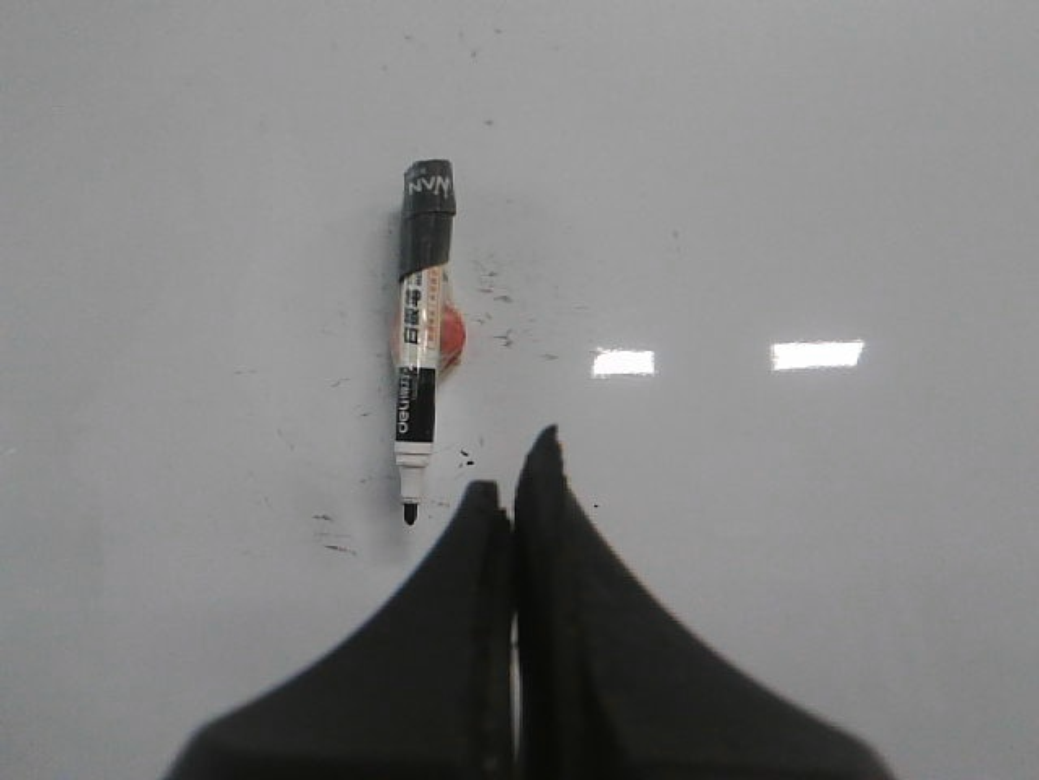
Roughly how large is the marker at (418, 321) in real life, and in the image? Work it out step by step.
Actual size ≈ 13.2 cm
Edge pixels: (404, 505), (432, 160)
Apparent size = sqrt((432 - 404)^2 + (505 - 160)^2) = 346 px
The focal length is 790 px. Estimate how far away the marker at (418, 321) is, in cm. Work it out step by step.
Depth = focal length * actual size / apparent size = 790 * 13.2 / 346 = 30.1 cm
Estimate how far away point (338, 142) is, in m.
0.34
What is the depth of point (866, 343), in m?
0.32
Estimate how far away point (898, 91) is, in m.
0.33
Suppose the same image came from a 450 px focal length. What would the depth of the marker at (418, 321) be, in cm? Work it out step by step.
Depth = focal length * actual size / apparent size = 450 * 13.2 / 346 = 17.2 cm
